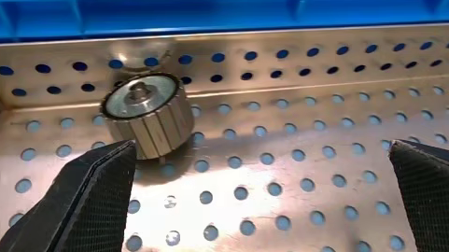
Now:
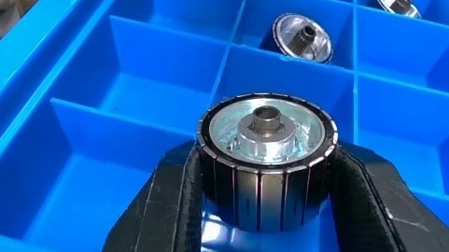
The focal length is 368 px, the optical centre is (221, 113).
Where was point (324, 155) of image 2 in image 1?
moved
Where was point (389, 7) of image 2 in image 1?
out of view
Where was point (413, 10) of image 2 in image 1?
out of view
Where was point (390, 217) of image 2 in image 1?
on the gripper
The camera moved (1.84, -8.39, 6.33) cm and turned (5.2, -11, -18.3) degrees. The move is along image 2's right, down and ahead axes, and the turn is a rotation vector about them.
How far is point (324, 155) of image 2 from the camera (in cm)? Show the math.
Same point in image 1: it moved, so can't triangulate
Estimated depth ≈ 8.4 cm
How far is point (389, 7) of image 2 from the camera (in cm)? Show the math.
Same point in image 1: out of view, so can't triangulate
Estimated depth ≈ 19.7 cm
